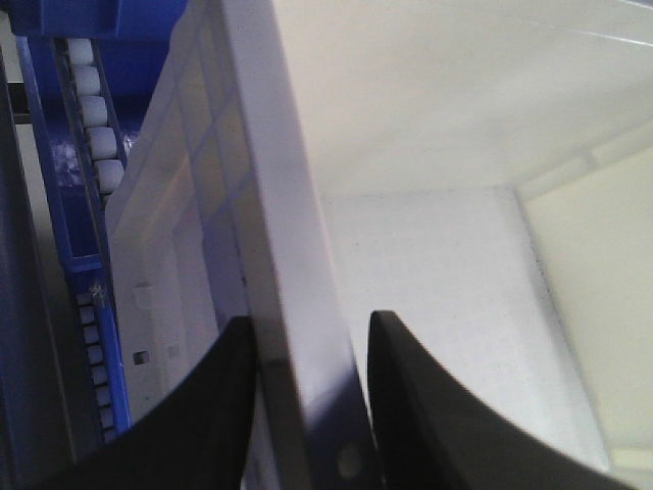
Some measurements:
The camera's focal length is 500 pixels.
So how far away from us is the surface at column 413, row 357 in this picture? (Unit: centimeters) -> 9.4 centimeters
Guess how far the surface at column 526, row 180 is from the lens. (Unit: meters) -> 0.460 meters
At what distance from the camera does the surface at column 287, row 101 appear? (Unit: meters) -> 0.120 meters
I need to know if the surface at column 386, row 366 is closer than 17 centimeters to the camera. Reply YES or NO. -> YES
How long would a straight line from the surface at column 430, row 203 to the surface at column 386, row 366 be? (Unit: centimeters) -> 34.1 centimeters
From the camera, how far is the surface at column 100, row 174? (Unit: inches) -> 16.8 inches
